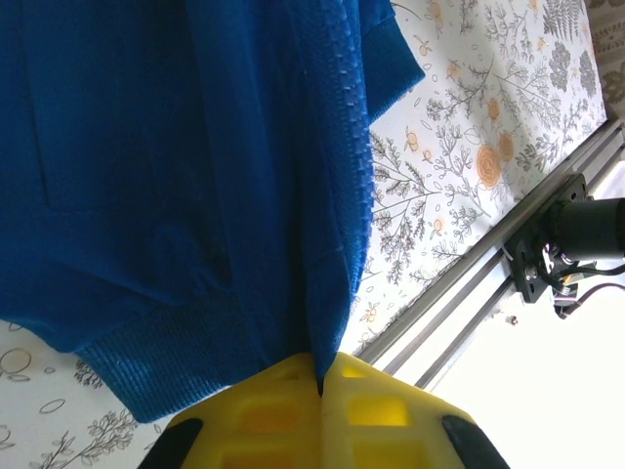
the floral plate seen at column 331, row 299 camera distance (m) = Floral plate not found.
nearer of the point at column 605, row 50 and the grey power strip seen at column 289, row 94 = Not found.
